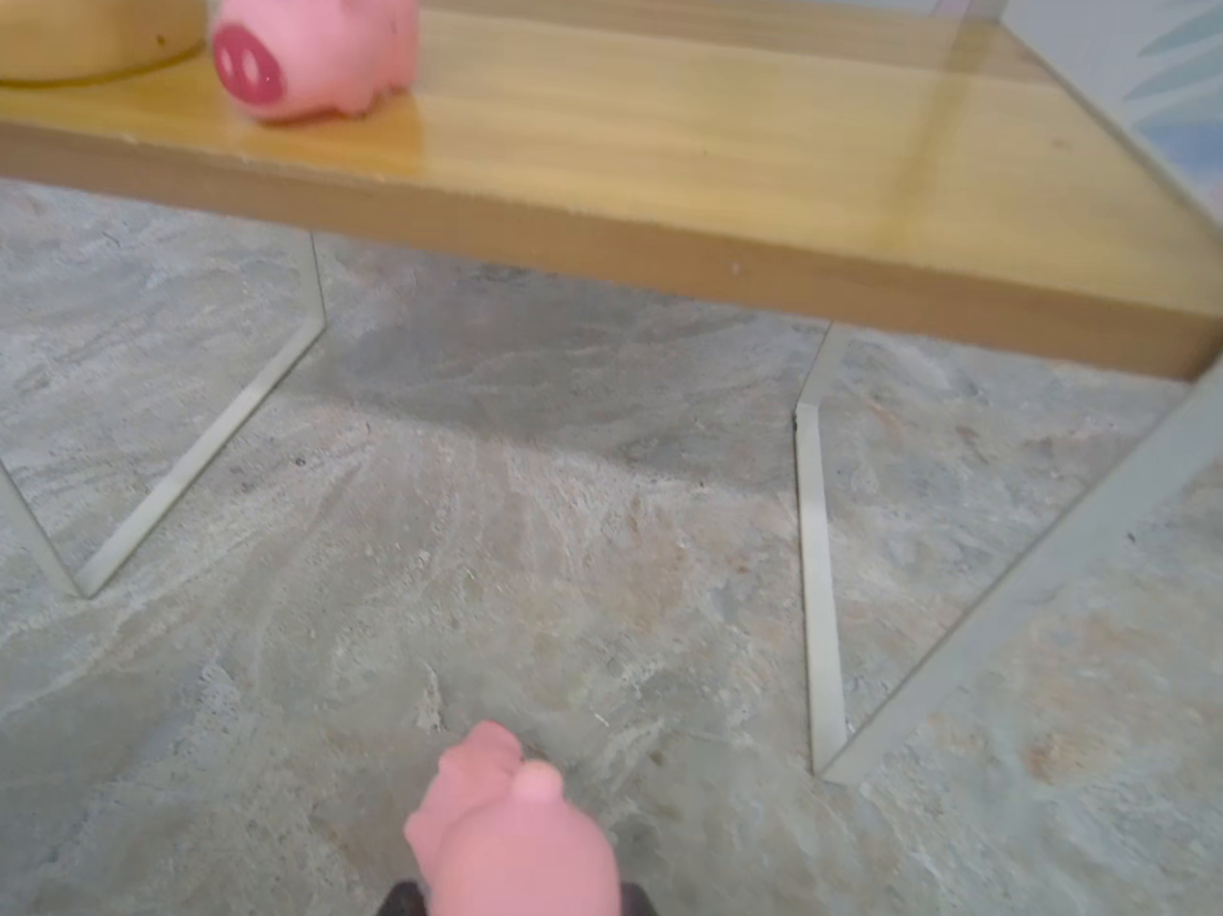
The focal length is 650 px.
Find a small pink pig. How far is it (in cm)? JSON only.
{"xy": [311, 34], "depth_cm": 11.9}
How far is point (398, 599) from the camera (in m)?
0.259
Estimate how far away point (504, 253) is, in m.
0.116
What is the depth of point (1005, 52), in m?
0.198
